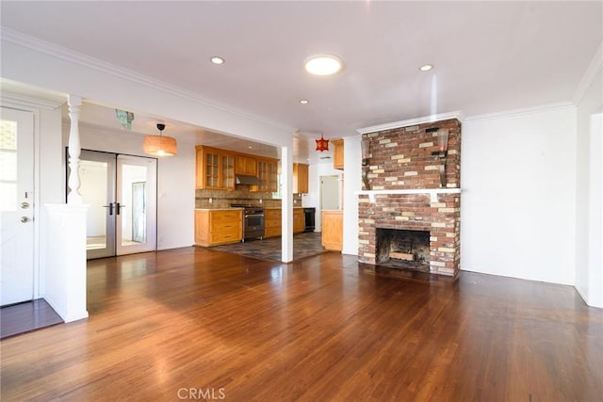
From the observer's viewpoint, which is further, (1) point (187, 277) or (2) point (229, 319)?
(1) point (187, 277)

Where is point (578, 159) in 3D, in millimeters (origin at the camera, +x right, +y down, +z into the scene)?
(3614, -540, 3568)

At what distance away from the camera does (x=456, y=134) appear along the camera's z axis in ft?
14.1

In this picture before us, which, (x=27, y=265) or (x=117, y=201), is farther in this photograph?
(x=117, y=201)

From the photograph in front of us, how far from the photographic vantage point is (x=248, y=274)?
168 inches

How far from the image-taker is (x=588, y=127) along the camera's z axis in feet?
10.3

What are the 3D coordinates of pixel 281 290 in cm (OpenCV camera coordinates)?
(-26, 115, 351)

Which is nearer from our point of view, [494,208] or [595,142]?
[595,142]

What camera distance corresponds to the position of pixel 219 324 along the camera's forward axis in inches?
102

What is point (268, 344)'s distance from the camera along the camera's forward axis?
2219 millimetres

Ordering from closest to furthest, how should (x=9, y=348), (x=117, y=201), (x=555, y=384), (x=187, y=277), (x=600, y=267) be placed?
(x=555, y=384)
(x=9, y=348)
(x=600, y=267)
(x=187, y=277)
(x=117, y=201)

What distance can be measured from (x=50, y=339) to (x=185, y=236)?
4.56 metres

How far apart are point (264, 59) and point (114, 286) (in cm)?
343

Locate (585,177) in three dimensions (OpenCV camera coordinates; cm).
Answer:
(337, -28, 325)

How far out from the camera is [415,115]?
426 centimetres

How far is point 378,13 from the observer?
6.43ft

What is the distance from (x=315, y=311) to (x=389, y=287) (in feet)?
4.22

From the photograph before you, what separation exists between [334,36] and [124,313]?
10.8ft

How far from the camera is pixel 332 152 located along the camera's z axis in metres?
7.74

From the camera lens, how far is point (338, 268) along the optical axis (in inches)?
181

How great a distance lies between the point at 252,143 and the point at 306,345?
5.12m

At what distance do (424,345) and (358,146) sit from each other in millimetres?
4157

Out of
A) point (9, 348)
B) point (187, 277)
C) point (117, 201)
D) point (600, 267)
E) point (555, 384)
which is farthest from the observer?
point (117, 201)
